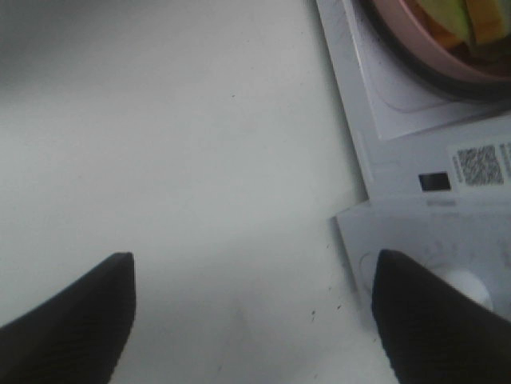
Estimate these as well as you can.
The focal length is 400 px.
To aim the arm at the QR sticker at pixel (479,164), jog it 4 inches to the right and 0 inches up.
Only counting the approach direction, the QR sticker at pixel (479,164) is forward of the fingertip plane by 3 inches.
